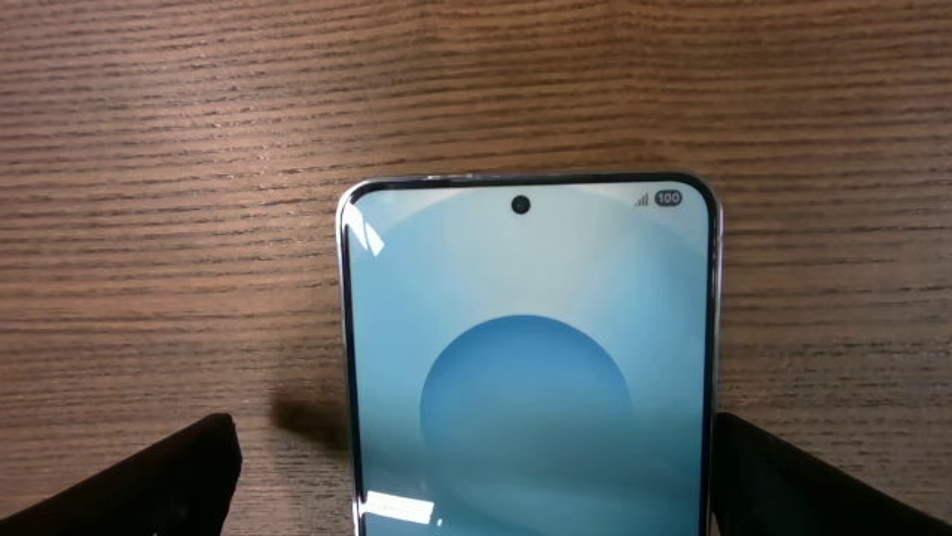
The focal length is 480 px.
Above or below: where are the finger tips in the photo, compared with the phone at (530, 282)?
below
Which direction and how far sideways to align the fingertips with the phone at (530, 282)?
right: 1.1 centimeters
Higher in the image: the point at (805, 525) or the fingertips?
the fingertips
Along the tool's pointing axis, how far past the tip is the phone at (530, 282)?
1.1 centimeters
